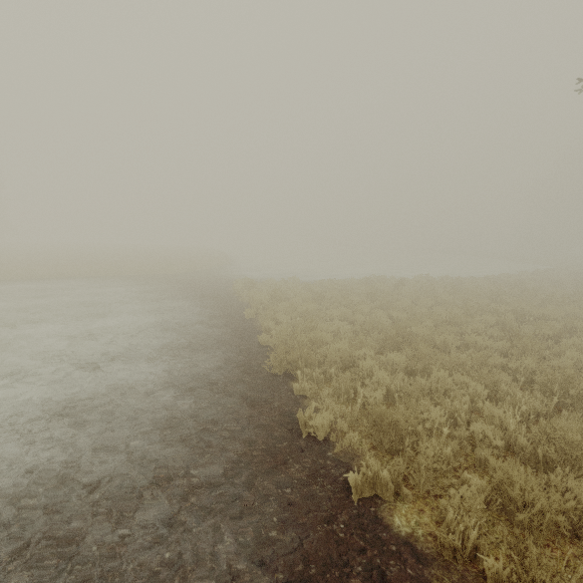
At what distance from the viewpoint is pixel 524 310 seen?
1214cm

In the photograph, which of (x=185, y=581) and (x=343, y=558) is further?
(x=343, y=558)

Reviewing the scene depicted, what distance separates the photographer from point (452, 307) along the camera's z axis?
12.5 meters

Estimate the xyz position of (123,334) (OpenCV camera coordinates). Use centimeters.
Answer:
(-502, 128, 939)

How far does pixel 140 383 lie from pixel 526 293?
16790mm

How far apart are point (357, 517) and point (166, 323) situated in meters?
8.73

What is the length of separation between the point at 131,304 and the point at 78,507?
422 inches

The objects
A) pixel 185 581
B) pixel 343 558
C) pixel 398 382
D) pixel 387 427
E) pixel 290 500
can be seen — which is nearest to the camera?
pixel 185 581

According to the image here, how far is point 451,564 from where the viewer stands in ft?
9.89

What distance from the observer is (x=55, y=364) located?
284 inches

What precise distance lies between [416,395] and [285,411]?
2.23 m

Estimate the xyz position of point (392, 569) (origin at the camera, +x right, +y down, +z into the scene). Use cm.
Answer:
(92, 254, 295)

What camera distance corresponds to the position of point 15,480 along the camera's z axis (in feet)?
12.6

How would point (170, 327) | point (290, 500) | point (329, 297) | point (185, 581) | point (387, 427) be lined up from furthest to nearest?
point (329, 297) → point (170, 327) → point (387, 427) → point (290, 500) → point (185, 581)

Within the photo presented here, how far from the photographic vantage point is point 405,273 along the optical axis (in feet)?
93.0

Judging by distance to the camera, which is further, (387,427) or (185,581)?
(387,427)

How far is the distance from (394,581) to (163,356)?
6460mm

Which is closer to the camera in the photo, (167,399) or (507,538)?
(507,538)

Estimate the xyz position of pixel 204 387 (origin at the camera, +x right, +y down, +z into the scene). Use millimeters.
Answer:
(-1718, 1897, 6272)

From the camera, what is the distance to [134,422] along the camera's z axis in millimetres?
5081

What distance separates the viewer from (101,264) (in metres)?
22.1
